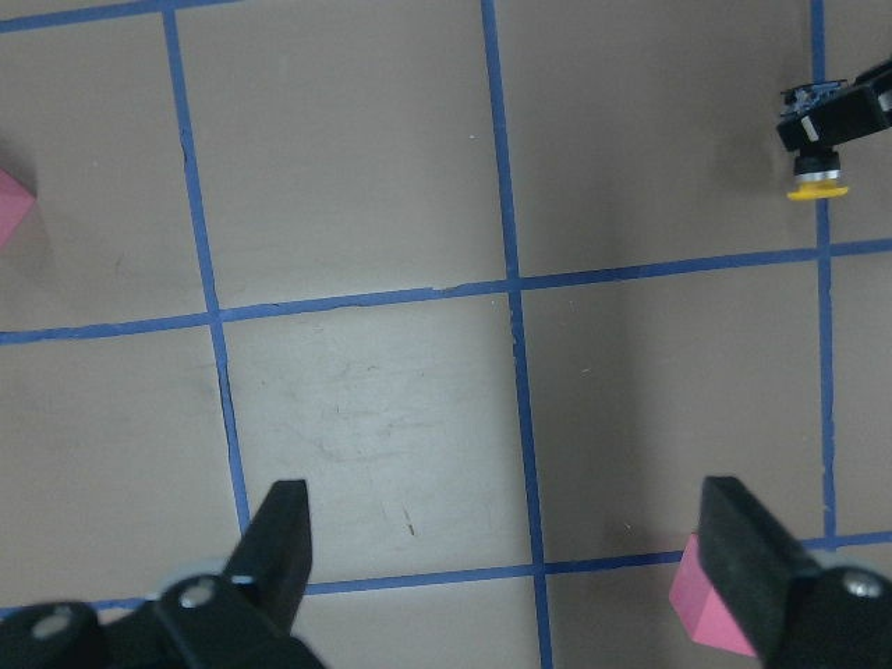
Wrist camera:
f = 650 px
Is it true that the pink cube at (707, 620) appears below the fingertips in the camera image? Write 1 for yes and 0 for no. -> 1.
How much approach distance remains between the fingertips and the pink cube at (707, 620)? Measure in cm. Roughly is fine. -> 28 cm along the approach axis.
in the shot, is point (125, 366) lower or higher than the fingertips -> In the shot, point (125, 366) appears higher than the fingertips.
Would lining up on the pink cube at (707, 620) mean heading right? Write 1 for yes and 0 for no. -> 1
